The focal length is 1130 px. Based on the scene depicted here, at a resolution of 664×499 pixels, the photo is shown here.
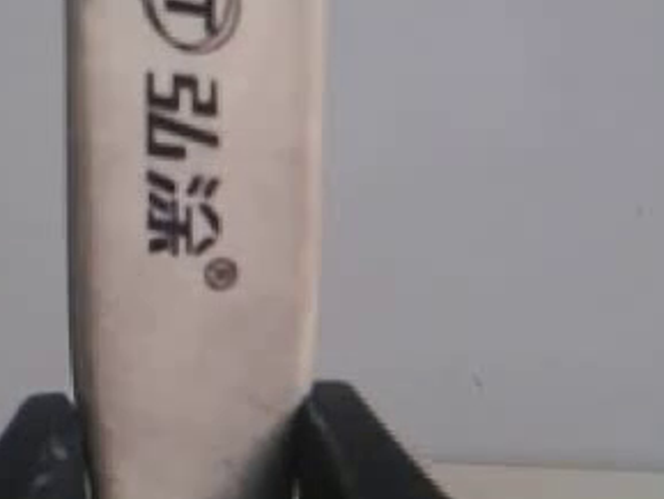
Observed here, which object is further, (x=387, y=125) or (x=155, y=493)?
(x=387, y=125)

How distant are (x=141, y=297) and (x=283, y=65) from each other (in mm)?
26

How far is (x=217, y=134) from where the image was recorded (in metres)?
0.10

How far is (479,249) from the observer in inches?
20.23

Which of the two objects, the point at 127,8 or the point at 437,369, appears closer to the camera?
the point at 127,8

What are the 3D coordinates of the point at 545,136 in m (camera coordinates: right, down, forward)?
(0.085, -0.046, 0.475)

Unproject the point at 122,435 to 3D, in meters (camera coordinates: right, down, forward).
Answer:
(-0.020, 0.018, 0.110)

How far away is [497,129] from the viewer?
482 mm

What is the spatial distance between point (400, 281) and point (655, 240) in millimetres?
115

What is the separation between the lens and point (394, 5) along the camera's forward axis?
0.47 m

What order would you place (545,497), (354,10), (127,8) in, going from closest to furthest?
(127,8) → (354,10) → (545,497)

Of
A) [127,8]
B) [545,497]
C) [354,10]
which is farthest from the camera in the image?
[545,497]

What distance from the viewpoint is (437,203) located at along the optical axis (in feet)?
1.68

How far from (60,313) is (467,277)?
252 mm

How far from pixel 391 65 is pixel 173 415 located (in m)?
0.39

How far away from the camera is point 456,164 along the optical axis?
0.50 meters

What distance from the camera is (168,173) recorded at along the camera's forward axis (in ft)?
0.34

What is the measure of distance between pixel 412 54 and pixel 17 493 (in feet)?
1.32

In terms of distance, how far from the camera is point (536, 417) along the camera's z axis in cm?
54.6

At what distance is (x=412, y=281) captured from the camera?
538 mm

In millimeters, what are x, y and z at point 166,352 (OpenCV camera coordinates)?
(-16, 10, 108)

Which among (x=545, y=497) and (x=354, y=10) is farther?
(x=545, y=497)
